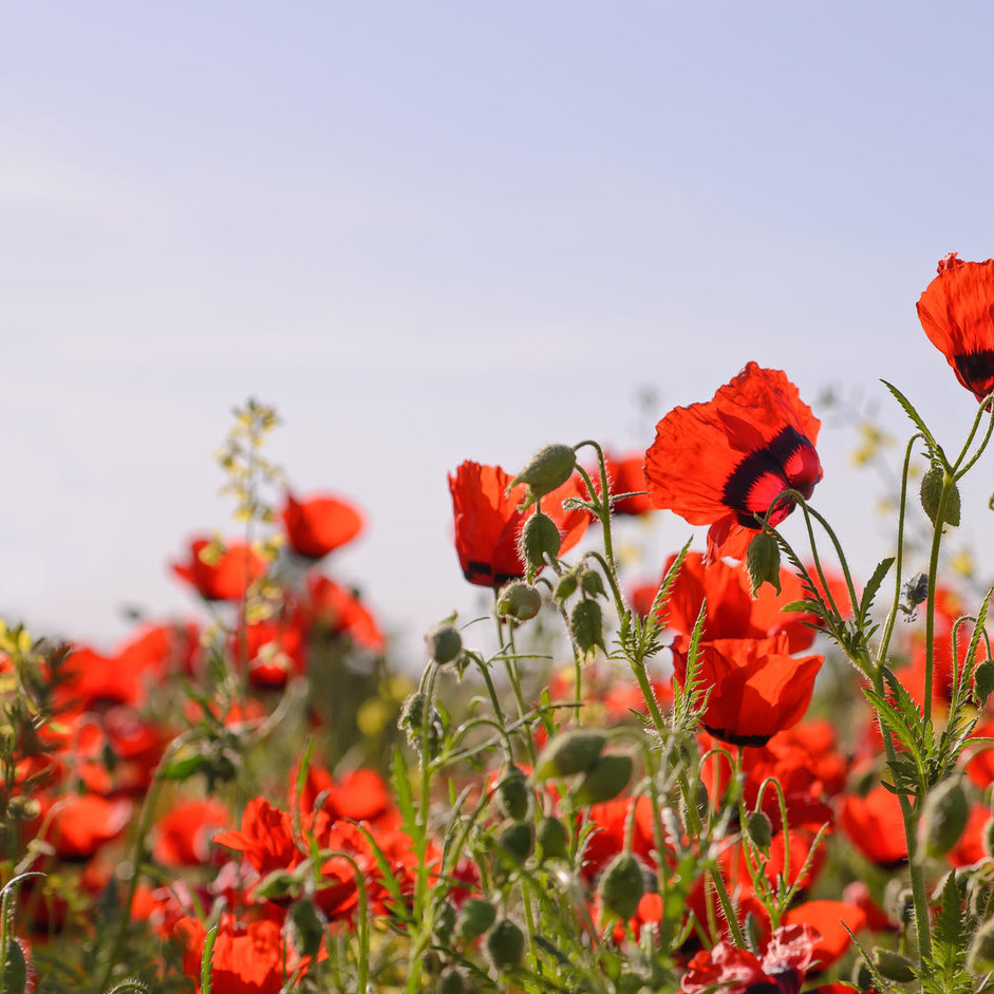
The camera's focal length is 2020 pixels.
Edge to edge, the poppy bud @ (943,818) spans 14 mm.
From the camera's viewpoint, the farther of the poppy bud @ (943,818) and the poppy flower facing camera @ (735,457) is the poppy flower facing camera.
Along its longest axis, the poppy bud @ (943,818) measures 25 mm.
